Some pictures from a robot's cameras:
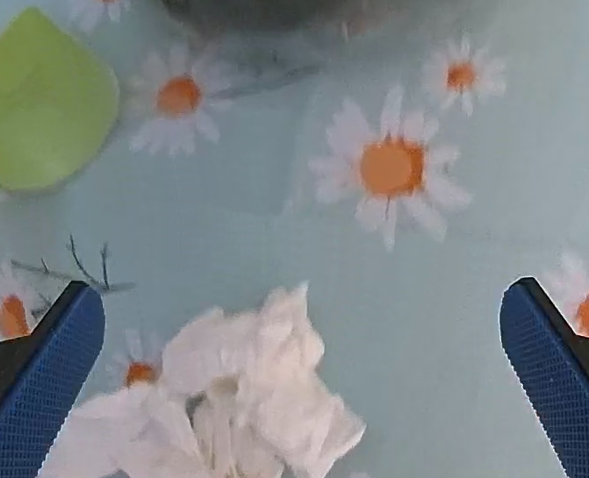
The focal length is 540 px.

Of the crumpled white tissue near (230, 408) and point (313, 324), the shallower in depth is the crumpled white tissue near (230, 408).
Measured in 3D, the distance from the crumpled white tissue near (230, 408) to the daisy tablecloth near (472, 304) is 96 mm.
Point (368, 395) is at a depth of 195 mm.
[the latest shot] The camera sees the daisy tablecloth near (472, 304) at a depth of 196 mm.
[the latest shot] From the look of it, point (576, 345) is 88 mm from the camera.
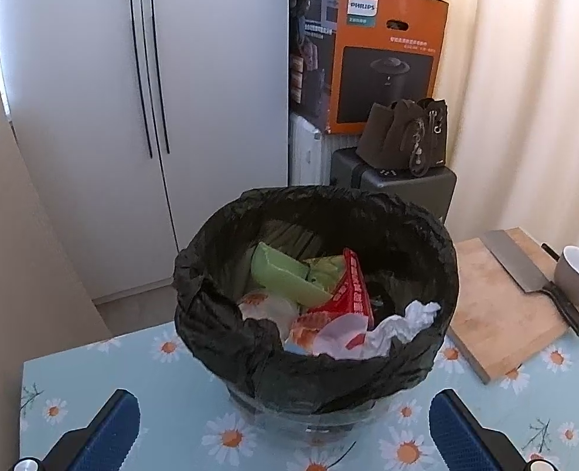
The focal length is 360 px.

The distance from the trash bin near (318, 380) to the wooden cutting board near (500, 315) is 393 mm.
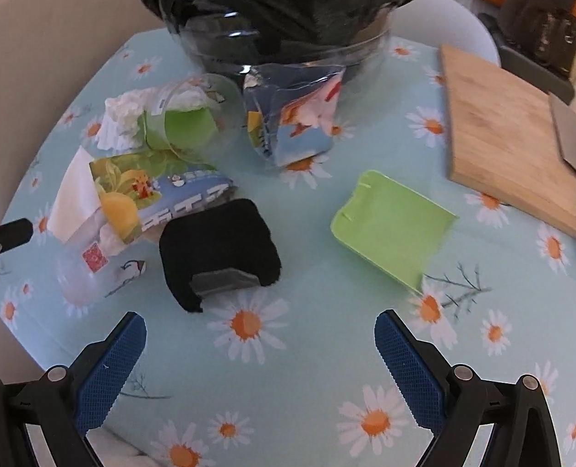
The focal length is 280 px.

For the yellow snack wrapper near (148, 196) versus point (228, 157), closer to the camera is the yellow snack wrapper near (148, 196).
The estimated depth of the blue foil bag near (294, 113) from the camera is 206 mm.
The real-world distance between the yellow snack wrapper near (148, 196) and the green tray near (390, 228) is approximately 191 mm.
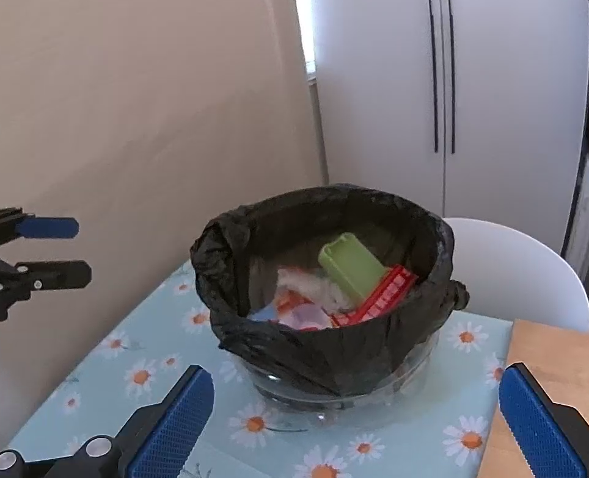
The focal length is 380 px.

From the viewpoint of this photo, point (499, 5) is 893 mm away.
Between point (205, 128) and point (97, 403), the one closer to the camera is point (97, 403).
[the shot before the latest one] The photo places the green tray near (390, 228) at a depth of 212 mm.
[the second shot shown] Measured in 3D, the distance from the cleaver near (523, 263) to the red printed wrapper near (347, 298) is 421 mm.
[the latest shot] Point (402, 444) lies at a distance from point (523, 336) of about 210 mm.
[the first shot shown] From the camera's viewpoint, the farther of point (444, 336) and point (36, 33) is point (36, 33).
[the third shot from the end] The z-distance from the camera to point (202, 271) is 273 mm.
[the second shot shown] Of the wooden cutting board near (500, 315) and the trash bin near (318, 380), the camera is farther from the wooden cutting board.
